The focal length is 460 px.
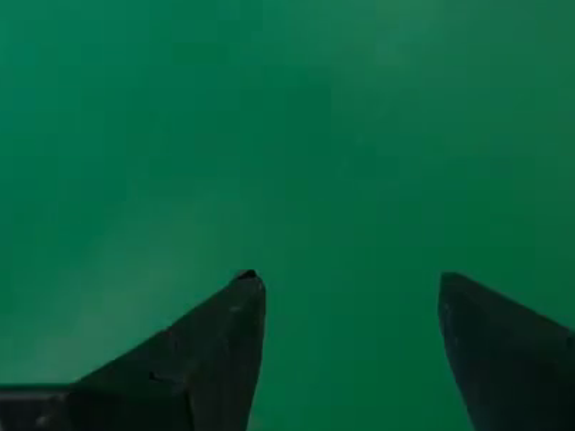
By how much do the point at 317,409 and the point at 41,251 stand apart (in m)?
0.191

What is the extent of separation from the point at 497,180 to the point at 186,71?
190mm

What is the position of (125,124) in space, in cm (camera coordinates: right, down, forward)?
(-8.2, -4.7, 23.8)

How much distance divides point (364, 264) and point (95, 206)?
0.504ft

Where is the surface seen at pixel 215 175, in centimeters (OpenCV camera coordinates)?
(-3.9, -2.2, 25.0)

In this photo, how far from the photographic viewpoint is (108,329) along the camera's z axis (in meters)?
0.266

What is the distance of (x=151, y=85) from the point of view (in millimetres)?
234

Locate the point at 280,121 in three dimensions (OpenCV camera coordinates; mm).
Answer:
(-4, -51, 247)

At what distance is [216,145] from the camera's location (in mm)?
246

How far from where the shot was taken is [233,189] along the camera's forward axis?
0.833 feet

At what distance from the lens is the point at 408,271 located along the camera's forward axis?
28.2 centimetres

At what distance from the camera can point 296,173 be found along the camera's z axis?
10.08 inches

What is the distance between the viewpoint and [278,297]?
0.903 ft

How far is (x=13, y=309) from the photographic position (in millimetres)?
256

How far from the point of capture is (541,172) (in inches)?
10.87

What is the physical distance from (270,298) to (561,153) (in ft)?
0.656

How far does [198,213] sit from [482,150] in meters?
0.169

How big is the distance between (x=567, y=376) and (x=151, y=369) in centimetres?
5.6
